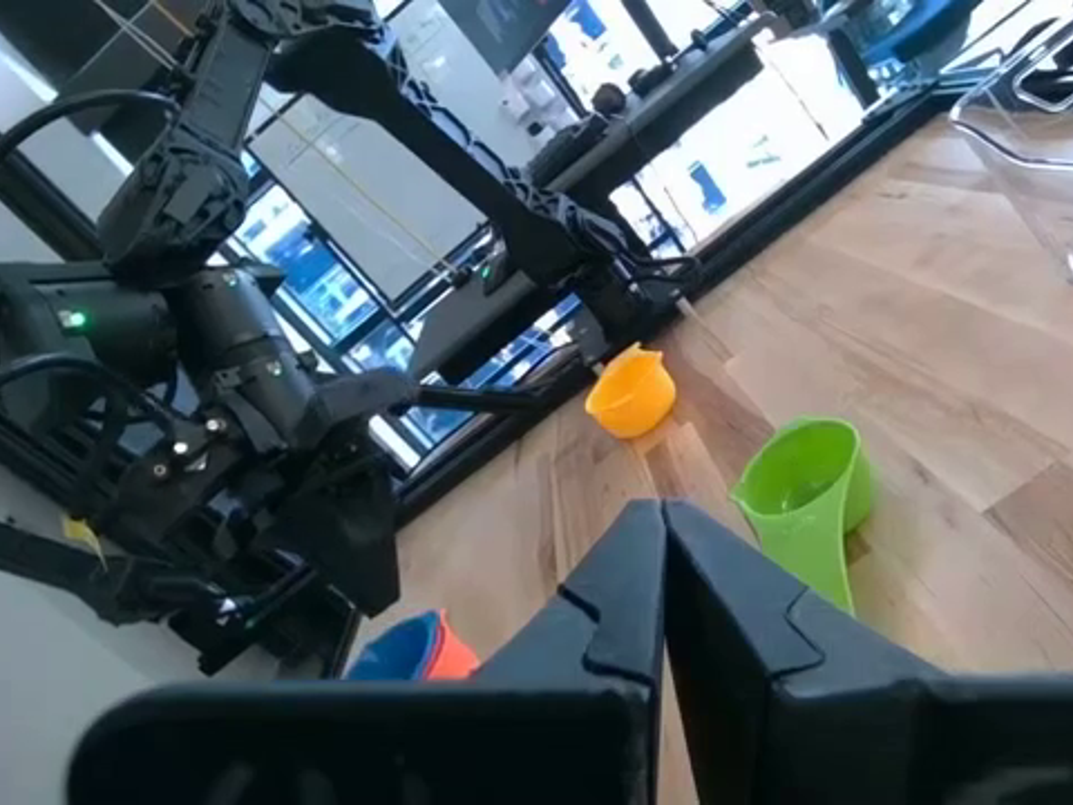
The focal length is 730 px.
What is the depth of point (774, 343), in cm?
55.9
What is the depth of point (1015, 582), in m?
0.274
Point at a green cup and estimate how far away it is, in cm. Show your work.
Pixel: (794, 526)
Edge pixels: (731, 495), (863, 519)
Size in pixels = √((863 − 731)² + (519 − 495)²) = 134 px
Real size ≈ 6.5 cm
Distance = focal length × real size / size in pixels = 730 × 6.5 / 134 = 35.4 cm
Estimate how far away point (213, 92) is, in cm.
44.7
